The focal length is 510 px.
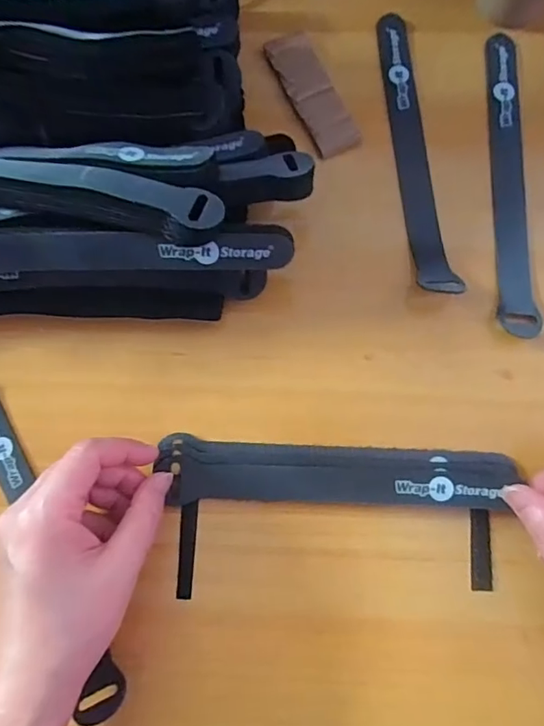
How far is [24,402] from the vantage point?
0.30 metres

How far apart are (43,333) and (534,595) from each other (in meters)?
0.32

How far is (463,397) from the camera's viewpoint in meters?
0.29

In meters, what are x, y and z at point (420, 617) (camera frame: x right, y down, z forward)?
(0.081, 0.139, 0.278)

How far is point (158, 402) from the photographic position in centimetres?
29.7

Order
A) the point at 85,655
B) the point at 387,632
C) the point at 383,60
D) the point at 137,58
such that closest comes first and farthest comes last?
1. the point at 85,655
2. the point at 137,58
3. the point at 387,632
4. the point at 383,60

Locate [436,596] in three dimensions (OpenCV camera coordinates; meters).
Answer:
(0.090, 0.128, 0.279)

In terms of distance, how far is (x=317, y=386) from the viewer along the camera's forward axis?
0.30 metres

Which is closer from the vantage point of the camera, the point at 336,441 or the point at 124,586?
the point at 124,586

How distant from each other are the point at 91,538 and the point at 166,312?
0.13 m

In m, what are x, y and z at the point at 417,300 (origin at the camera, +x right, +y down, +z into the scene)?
(0.087, -0.037, 0.305)

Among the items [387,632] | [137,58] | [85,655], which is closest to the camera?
[85,655]

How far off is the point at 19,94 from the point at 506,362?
1.005 ft

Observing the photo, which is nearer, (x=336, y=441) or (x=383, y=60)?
(x=336, y=441)

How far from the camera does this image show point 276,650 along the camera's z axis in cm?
27.1

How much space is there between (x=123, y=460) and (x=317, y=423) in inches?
4.32

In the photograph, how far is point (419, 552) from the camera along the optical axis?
0.925 feet

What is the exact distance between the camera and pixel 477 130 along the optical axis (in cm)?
33.1

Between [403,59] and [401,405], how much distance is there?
0.24 meters

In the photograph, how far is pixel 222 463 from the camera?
0.953 feet

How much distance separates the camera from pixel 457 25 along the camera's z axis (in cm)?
35.3

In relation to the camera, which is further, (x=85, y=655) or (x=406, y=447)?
(x=406, y=447)

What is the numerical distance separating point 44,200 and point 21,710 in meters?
0.23
